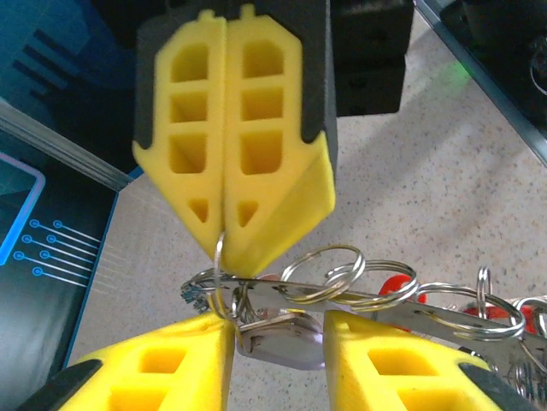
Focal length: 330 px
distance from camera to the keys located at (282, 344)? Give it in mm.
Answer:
103
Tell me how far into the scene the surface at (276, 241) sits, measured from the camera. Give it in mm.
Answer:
86
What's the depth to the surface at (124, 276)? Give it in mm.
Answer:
576
